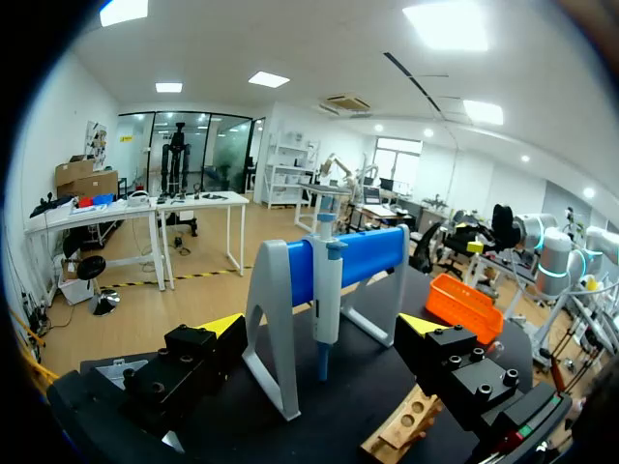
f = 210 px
What distance separates the point at (247, 412) from the camera in meters? Just the number.

0.23

Please verify whether the lens is less than 11 m from the point at (217, 150). Write 1 for yes and 0 for no.

1

How far from the camera would you say the point at (361, 358) is in meters? Just the number.

0.38

